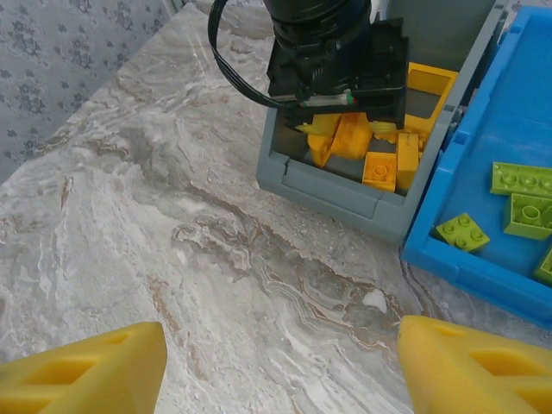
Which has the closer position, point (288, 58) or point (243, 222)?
point (288, 58)

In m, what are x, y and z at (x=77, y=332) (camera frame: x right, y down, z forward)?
(-0.201, 0.125, 0.334)

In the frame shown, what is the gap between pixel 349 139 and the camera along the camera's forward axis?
13.45 inches

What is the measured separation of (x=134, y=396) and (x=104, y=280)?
1.065 ft

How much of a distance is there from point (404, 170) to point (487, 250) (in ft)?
0.332

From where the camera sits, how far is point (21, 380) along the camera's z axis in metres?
0.063

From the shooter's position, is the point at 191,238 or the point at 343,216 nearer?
the point at 343,216

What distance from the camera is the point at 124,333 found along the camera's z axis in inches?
3.24

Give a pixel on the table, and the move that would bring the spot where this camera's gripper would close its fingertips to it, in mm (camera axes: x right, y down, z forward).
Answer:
(172, 241), offset (-116, 3, 277)

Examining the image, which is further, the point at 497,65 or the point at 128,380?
the point at 497,65

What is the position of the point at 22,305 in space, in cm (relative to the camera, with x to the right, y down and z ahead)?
(-27.7, 10.7, 36.2)

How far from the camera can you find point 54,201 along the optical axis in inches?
17.23

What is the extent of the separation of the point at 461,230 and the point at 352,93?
6.33 inches

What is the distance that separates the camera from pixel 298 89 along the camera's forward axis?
239mm

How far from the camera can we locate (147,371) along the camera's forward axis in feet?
0.271

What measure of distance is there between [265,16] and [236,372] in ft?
1.825

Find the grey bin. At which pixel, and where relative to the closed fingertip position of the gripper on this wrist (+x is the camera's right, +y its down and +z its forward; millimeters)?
[332,185], offset (48, -55, 206)

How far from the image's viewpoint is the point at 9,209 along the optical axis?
1.463ft

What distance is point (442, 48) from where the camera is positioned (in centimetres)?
37.8
